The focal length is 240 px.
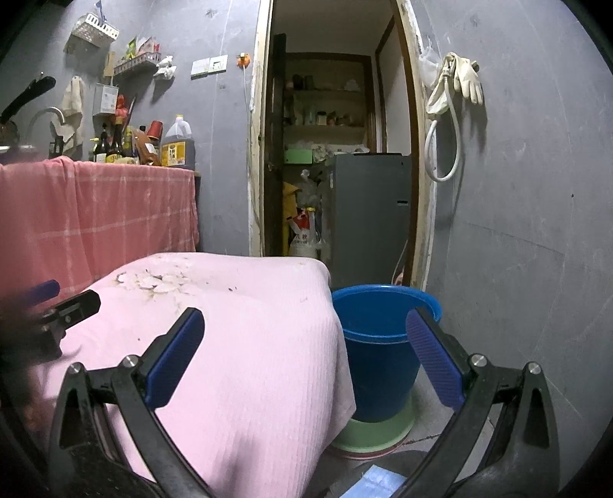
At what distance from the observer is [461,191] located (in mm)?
780

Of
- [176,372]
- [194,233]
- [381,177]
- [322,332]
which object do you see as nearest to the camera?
[176,372]

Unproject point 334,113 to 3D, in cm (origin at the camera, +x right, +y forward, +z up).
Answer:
(30.4, 199.1, 123.7)

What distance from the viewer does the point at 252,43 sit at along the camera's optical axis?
29.18 inches

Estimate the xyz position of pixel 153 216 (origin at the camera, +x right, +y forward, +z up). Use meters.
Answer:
(-0.427, 0.578, 0.077)

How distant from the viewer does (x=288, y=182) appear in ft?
6.286

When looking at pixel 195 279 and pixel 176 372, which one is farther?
pixel 195 279

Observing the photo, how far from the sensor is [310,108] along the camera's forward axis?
1.985 meters

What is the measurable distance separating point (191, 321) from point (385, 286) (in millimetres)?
570

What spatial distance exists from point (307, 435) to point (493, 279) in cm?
76.5

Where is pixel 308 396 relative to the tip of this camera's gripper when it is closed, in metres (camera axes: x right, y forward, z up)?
(0.005, 0.060, -0.108)

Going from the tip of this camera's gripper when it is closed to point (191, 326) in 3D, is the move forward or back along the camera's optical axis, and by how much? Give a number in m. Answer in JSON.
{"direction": "back", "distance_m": 0.035}

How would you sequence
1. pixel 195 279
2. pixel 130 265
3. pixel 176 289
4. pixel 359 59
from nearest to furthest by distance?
pixel 176 289
pixel 195 279
pixel 130 265
pixel 359 59

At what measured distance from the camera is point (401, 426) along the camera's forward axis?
0.403m

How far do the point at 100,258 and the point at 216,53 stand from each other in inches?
37.88

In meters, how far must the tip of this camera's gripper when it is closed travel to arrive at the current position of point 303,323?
0.155

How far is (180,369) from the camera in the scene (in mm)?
77

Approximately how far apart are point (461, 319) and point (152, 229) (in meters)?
1.134

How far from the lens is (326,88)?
6.243ft

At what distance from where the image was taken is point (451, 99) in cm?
63.3

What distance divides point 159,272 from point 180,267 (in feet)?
0.170

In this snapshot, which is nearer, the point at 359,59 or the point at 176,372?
the point at 176,372

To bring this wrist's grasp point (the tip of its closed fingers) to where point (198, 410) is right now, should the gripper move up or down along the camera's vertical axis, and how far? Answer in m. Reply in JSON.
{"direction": "down", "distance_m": 0.100}

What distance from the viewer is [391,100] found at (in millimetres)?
1551

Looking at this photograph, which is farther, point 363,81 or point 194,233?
point 363,81

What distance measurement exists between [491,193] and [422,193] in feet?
1.097

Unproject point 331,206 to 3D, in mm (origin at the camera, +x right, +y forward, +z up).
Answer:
(171, 1361, 217)
